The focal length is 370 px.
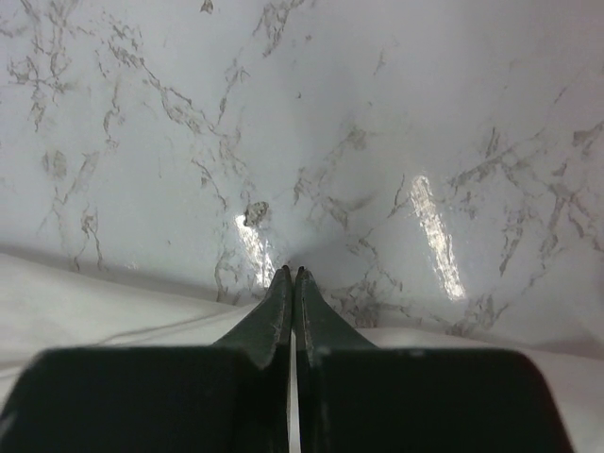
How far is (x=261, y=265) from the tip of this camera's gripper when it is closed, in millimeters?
16

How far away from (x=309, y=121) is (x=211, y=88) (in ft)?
0.136

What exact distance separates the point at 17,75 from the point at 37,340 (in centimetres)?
12.3

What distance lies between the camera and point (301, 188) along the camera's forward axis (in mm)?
147

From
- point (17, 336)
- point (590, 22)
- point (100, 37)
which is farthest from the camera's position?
point (17, 336)

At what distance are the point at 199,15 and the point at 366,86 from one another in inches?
2.79

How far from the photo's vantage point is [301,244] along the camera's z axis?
0.151m

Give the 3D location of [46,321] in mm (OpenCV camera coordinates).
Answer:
(-122, 45, 175)

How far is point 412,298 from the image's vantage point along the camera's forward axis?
147 mm

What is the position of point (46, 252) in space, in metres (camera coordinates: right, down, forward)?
(-0.120, 0.012, 0.174)

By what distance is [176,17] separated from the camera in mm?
144

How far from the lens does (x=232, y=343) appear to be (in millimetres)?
79

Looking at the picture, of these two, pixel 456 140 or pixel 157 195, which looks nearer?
pixel 456 140

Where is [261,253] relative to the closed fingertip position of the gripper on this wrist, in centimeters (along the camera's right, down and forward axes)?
(-1.4, -1.0, 0.6)

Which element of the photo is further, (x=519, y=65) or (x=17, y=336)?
(x=17, y=336)

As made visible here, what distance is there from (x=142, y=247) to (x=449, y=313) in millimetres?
133

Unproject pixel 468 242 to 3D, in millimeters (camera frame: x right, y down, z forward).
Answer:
(64, 6, 139)

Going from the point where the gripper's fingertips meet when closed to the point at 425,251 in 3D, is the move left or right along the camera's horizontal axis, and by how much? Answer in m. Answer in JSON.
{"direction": "right", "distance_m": 0.050}

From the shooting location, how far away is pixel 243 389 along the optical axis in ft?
0.129

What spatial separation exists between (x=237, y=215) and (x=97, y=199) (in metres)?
0.066

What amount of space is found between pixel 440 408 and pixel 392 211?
0.116 metres

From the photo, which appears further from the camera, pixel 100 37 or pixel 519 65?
pixel 100 37

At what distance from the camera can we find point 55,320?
17.4 centimetres

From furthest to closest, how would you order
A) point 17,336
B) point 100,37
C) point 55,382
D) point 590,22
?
point 17,336 → point 100,37 → point 590,22 → point 55,382

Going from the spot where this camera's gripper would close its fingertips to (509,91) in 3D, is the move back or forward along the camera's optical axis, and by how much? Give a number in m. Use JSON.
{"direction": "back", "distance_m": 0.021}

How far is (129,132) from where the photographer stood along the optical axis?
156 mm

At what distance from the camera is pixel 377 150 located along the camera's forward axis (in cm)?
14.0
